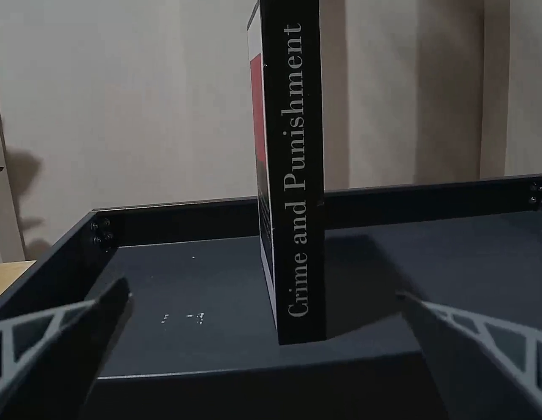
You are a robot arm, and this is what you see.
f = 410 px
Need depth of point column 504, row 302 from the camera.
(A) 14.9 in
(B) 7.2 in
(A) 14.9 in
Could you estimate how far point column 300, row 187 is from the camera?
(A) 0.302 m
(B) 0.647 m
(A) 0.302 m
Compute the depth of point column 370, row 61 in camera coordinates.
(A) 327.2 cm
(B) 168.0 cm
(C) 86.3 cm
(B) 168.0 cm
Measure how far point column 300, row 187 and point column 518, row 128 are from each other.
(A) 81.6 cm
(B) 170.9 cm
(B) 170.9 cm
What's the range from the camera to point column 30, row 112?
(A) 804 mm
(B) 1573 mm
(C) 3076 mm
(B) 1573 mm
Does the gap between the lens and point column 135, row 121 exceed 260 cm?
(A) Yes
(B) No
(B) No
